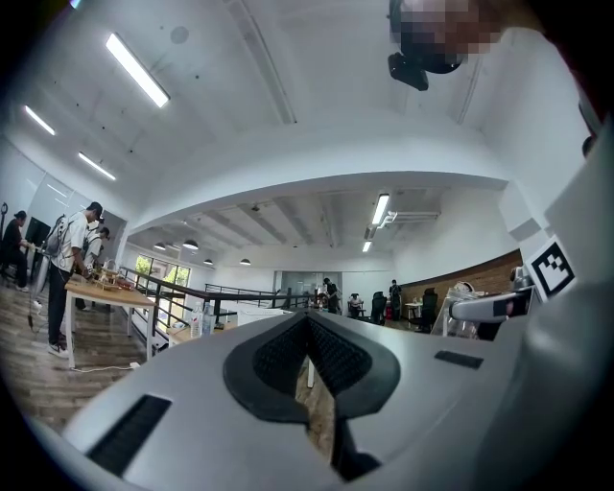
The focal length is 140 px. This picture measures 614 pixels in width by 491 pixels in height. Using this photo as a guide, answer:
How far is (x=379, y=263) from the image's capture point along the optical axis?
6095 millimetres

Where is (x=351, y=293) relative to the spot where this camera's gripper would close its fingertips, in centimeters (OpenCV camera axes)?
(193.2, 210.6, 571.3)

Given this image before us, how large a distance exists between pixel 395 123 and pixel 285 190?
161.1cm

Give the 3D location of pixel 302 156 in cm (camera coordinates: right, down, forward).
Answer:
(-3.4, -95.9, 147.6)

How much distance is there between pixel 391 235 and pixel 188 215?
19.300ft

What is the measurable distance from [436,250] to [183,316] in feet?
38.365

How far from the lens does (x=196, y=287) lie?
6.611m

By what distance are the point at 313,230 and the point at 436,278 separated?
4514mm

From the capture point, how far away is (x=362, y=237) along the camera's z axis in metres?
5.689

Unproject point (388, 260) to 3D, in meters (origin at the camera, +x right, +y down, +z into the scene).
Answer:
(3.714, 0.783, 6.039)

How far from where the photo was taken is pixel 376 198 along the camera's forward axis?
337.3cm

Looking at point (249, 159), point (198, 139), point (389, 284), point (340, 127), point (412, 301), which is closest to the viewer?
point (340, 127)

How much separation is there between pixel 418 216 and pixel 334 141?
2.673m

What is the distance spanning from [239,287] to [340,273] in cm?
496.6

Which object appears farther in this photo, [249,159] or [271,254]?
[271,254]

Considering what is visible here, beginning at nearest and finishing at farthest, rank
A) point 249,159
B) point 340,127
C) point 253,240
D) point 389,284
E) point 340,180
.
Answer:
1. point 340,180
2. point 340,127
3. point 249,159
4. point 389,284
5. point 253,240

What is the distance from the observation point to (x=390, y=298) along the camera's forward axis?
16.751 feet

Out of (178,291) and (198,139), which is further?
(198,139)

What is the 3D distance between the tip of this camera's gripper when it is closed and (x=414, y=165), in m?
1.593

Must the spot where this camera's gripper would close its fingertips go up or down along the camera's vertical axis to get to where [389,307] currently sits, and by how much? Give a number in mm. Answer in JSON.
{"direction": "down", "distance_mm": 2509}

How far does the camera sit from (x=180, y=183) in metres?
2.310

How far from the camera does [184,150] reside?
2.294 meters

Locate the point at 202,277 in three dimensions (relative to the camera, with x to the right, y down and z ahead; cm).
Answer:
(-565.8, 190.9, 694.6)

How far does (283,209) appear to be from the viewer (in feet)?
14.249

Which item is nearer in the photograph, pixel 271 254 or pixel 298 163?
pixel 298 163

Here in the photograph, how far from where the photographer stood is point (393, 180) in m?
1.210

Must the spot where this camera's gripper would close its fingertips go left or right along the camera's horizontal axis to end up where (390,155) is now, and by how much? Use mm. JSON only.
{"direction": "right", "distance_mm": 824}
